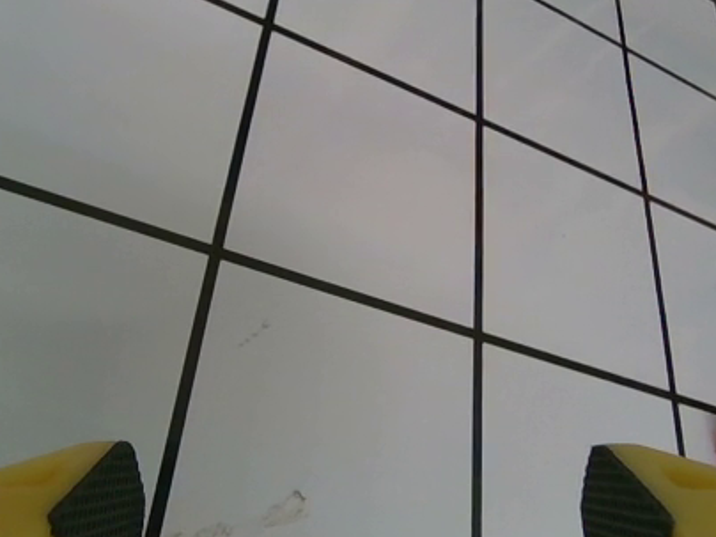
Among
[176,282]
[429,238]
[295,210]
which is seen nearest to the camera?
[176,282]

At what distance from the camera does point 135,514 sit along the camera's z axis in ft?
0.314

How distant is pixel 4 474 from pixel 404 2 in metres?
0.274

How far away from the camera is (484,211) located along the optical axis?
0.921 feet

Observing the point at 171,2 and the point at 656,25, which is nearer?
the point at 171,2

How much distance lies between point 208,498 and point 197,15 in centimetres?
16.5

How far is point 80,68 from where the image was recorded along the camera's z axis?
0.218 m

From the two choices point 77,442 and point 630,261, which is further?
point 630,261

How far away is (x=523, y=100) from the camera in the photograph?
0.322 m

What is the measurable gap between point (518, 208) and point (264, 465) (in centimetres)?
15.3

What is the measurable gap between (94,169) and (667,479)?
179 mm

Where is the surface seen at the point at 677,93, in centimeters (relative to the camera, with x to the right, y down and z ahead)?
(18.3, -10.0, 39.3)

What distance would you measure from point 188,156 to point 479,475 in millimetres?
140

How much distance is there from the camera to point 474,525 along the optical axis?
0.225 meters

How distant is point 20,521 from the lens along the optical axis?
0.071m

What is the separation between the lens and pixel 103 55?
0.223 metres

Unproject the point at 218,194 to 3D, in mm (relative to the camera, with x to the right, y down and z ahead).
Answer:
(-45, -24, 225)

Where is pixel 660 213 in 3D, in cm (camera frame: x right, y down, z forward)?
(14.6, -2.7, 33.9)

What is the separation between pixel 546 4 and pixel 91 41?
0.244 metres

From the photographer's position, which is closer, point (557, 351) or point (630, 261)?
point (557, 351)

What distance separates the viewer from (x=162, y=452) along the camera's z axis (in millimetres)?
188

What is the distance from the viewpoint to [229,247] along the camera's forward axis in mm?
220

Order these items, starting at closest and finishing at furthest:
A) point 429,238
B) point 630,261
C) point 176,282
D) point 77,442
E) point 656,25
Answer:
point 77,442 < point 176,282 < point 429,238 < point 630,261 < point 656,25
